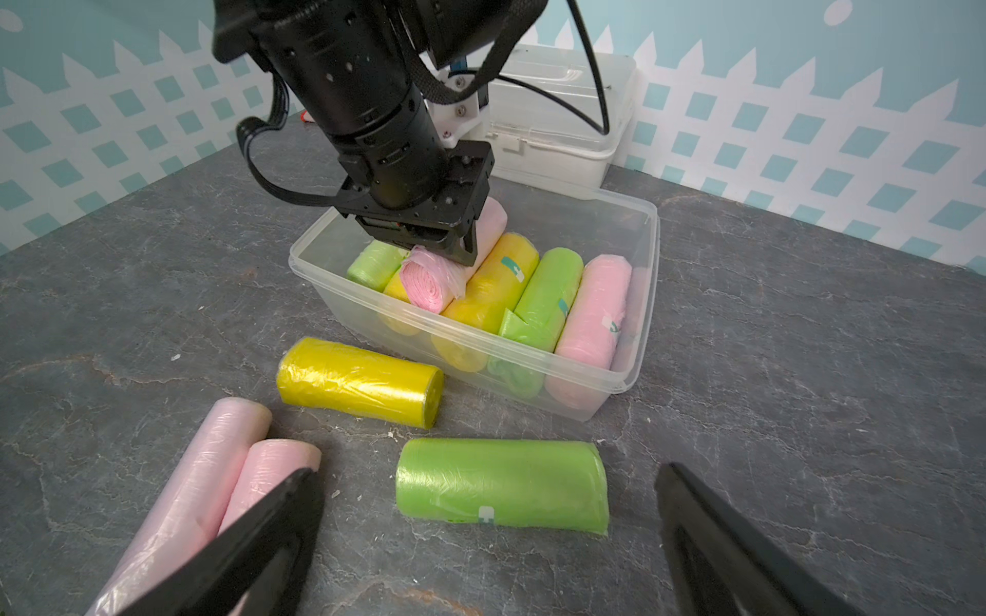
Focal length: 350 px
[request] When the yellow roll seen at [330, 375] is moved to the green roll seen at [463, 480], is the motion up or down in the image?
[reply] Down.
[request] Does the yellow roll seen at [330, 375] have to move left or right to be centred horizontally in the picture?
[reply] Right.
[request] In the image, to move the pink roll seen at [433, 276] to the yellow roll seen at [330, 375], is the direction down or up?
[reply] Down.
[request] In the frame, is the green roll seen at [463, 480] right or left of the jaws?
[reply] Left.
